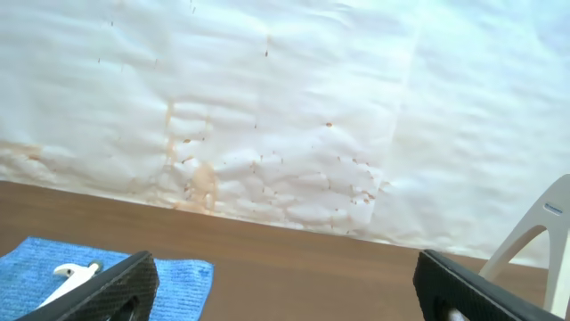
How far into the scene is the spot at pixel 115,54, counting from the camera? [cm] Digits only. 55.4
Roughly how much farther back than the spot at pixel 160,23 is the spot at pixel 359,176? [cm] Digits only. 9.2
Is the spot at pixel 553,269 nearer to the camera than the spot at pixel 127,220, or the other way round? spot at pixel 553,269
how far apart the spot at pixel 262,141 and the spot at pixel 553,269
[cm] Digits only. 49.8
Say how far the spot at pixel 160,23 is from the spot at pixel 127,220. [cm] Digits only. 38.2
Find the distance between the spot at pixel 262,141 and the camera. [cm] Digits only. 61.3
What's the depth to the spot at pixel 451,54? [cm] Digits only. 59.3
